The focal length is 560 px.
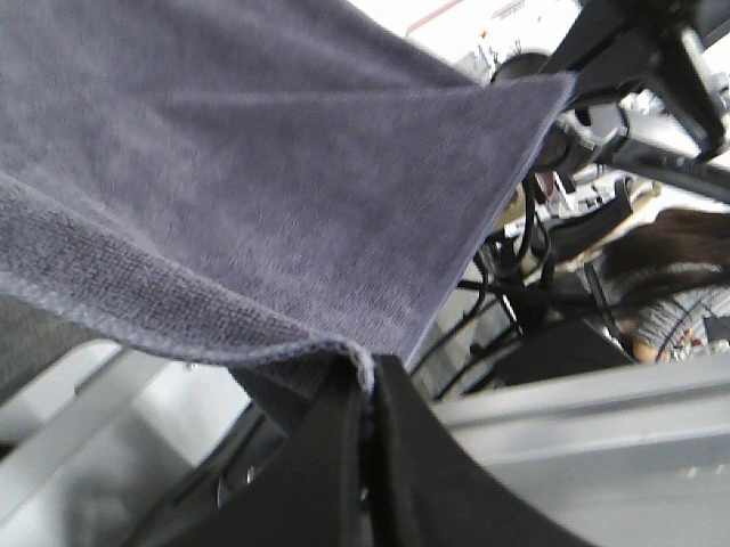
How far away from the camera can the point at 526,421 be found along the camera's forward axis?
0.195 m

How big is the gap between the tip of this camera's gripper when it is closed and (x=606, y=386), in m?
0.104

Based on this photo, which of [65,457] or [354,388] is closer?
[354,388]

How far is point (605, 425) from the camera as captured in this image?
0.578 feet

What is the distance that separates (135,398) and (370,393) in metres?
0.196

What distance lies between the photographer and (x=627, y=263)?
1.040 m

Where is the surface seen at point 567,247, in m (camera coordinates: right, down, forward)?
(0.360, -0.001, 0.994)

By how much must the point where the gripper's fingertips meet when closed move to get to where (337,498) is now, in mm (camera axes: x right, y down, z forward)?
(-3, -2, -53)

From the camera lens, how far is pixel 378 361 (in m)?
0.112

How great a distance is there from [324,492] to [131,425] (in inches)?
8.52

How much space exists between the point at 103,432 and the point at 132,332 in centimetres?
15.8

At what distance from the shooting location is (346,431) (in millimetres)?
86

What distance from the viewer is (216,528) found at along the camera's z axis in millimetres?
61

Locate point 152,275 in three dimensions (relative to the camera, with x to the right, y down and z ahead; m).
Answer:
(-0.044, 0.006, 0.119)

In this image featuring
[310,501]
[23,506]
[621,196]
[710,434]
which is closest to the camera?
[310,501]

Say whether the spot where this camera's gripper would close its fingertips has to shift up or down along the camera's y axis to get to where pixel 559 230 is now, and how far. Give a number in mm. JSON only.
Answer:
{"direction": "up", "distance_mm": 63}

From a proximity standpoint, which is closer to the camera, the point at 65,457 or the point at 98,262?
the point at 98,262

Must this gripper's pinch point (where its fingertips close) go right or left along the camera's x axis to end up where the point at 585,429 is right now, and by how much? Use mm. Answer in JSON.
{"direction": "right", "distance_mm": 70}

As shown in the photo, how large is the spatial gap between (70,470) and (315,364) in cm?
17.3

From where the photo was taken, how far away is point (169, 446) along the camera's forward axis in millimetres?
270

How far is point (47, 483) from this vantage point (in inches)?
8.67

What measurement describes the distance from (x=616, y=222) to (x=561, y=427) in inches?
35.67

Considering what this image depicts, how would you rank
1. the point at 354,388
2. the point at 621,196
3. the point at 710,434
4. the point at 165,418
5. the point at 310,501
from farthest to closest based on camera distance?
the point at 621,196, the point at 165,418, the point at 710,434, the point at 354,388, the point at 310,501

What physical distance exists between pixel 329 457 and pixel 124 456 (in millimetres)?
208

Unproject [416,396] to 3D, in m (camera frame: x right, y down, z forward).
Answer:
(0.009, 0.026, 0.098)

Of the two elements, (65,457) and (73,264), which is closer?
(73,264)

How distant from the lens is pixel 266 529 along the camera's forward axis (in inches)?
2.41
